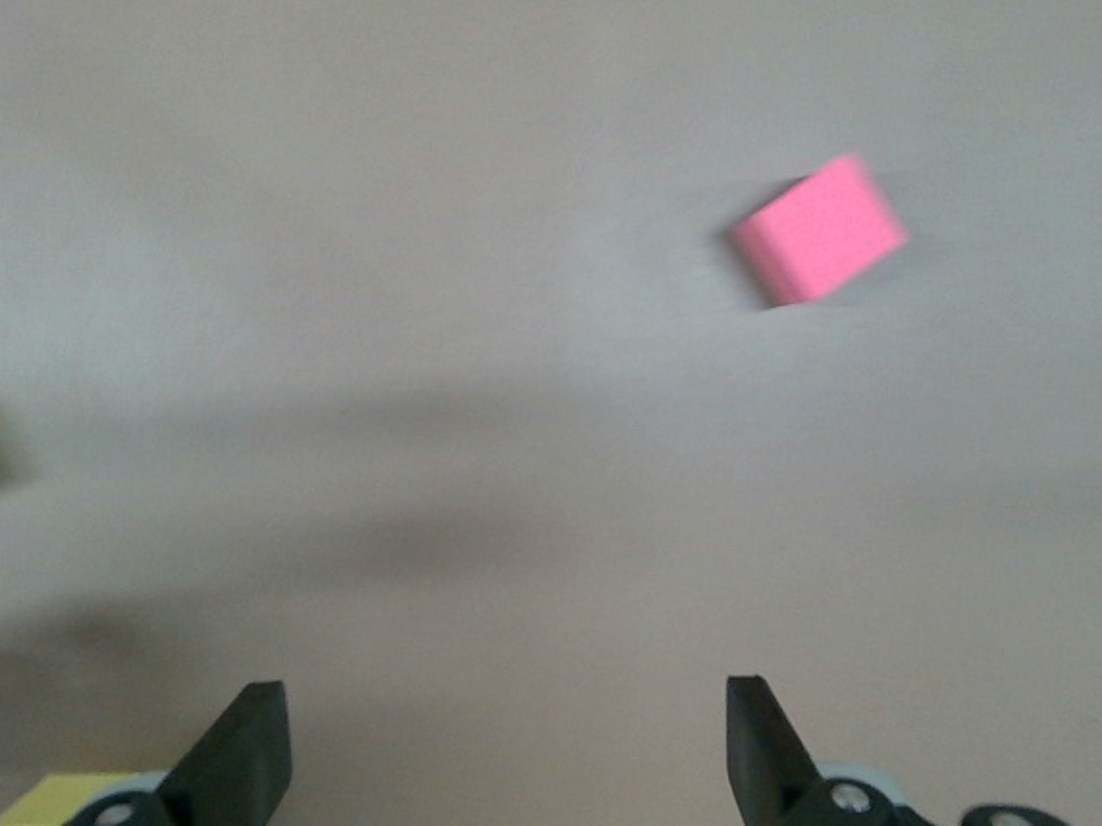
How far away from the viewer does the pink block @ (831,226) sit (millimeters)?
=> 413 millimeters
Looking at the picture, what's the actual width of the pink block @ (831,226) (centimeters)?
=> 7.9 centimeters
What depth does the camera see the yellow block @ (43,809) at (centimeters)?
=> 47.9 centimeters
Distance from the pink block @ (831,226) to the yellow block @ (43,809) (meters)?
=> 0.609 meters
